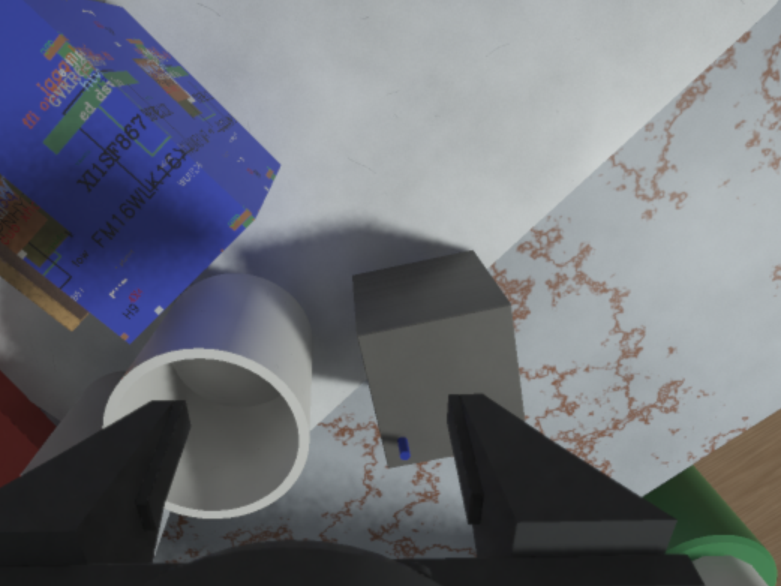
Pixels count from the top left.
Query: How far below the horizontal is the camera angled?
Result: 67 deg
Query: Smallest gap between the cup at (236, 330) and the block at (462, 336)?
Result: 1.0 in
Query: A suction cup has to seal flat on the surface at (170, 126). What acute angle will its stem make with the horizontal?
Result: 0 deg
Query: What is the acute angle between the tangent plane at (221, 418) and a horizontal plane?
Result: 89 deg
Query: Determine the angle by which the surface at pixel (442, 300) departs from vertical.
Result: 0 deg
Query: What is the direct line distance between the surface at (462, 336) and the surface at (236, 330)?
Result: 3.6 in
